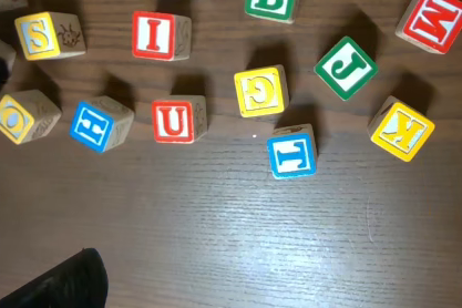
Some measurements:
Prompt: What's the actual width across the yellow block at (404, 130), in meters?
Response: Around 0.03 m, I'd say.

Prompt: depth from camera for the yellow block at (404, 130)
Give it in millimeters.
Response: 231 mm, roughly.

